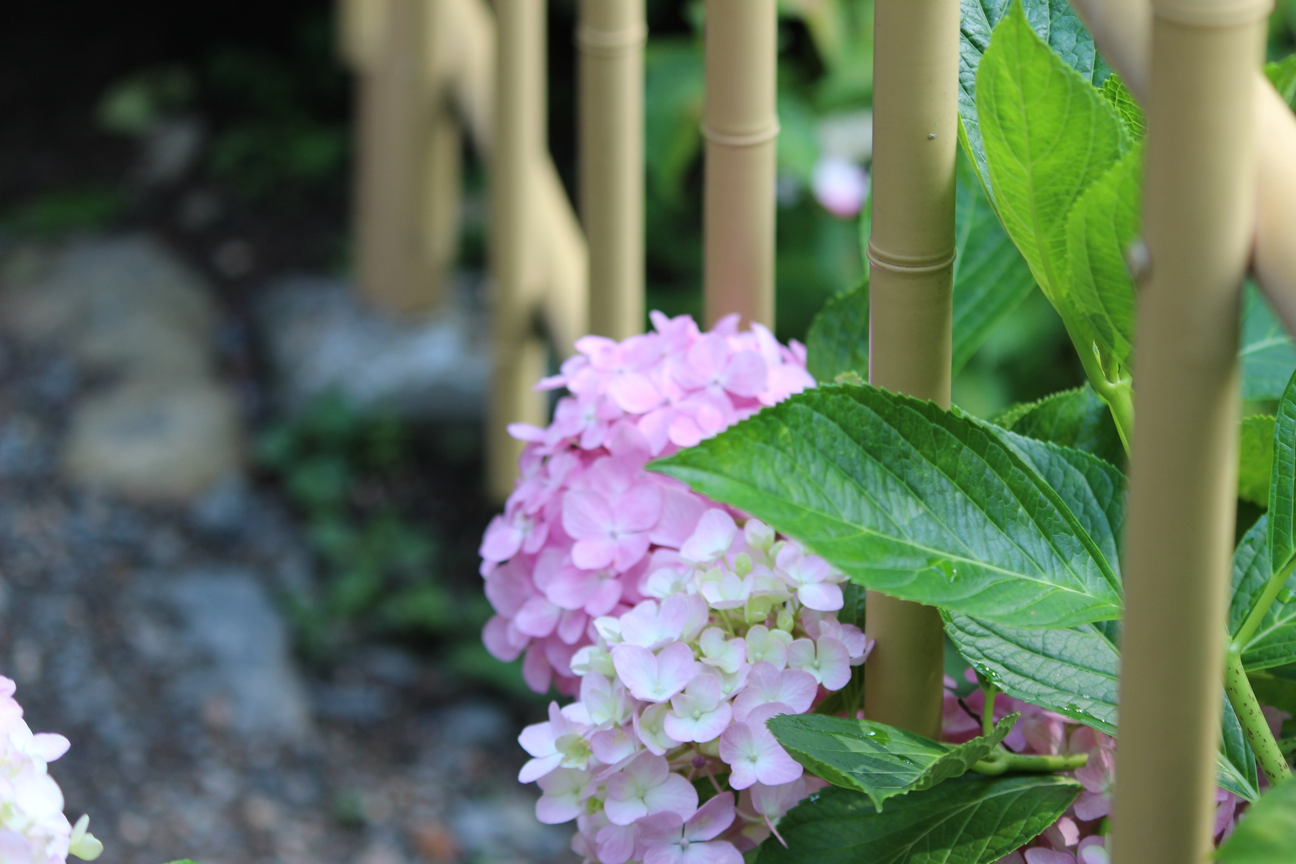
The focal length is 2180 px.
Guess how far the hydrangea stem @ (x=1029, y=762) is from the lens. approximately 26.4 in
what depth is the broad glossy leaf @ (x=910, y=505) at approximately 24.6 in
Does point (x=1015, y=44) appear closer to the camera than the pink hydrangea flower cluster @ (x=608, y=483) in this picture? yes
